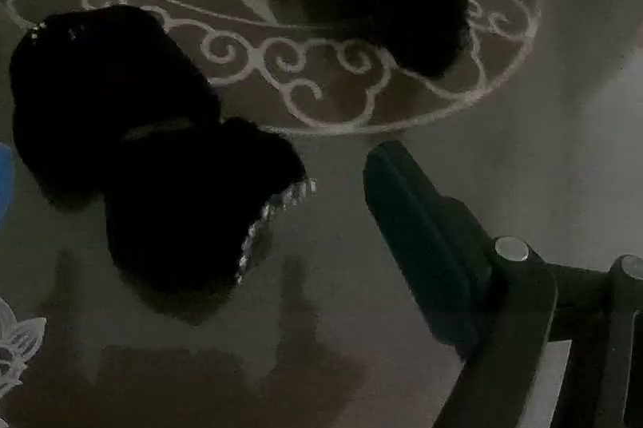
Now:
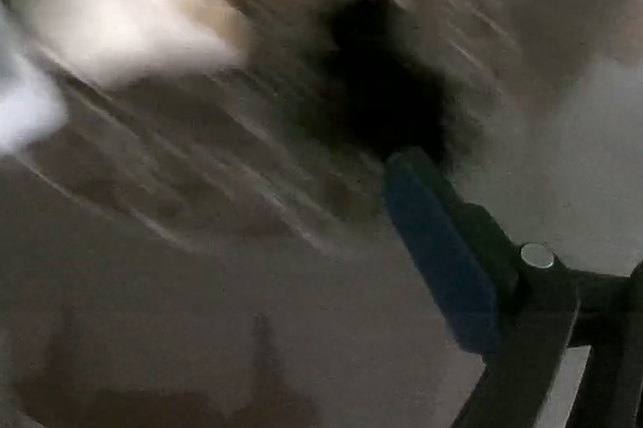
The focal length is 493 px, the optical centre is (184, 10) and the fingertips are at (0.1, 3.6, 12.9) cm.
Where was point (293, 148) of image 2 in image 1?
[300, 33]
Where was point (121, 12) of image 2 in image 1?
out of view
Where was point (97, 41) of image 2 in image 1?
out of view
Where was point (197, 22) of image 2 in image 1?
out of view
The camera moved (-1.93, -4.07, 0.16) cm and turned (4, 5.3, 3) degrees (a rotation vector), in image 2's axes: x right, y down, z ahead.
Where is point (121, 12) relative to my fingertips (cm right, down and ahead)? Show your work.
In image 1: out of view, so can't triangulate
Depth ≈ 20.8 cm
Right of the camera = (x − centre x) × depth ÷ focal length = (121 − 184) × 20.8 ÷ 493 = -2.7 cm
Down from the camera = (y − centre y) × depth ÷ focal length = (12 − 10) × 20.8 ÷ 493 = 0.1 cm
From the fingertips = (right, down, depth) − fingertips = (-2.7, 0.1, 20.8) − (0.1, 3.6, 12.9) = (-2.8, -3.5, 7.9) cm
Would the fingertips close on that exact spot? no
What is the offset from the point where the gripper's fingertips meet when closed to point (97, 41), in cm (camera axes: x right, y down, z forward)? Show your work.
In image 1: out of view, so can't triangulate
Depth ≈ 20.4 cm
Right of the camera = (x − centre x) × depth ÷ focal length = (97 − 184) × 20.4 ÷ 493 = -3.6 cm
Down from the camera = (y − centre y) × depth ÷ focal length = (41 − 10) × 20.4 ÷ 493 = 1.3 cm
From the fingertips = (right, down, depth) − fingertips = (-3.6, 1.3, 20.4) − (0.1, 3.6, 12.9) = (-3.7, -2.3, 7.5) cm
Would the fingertips close on that exact spot? no
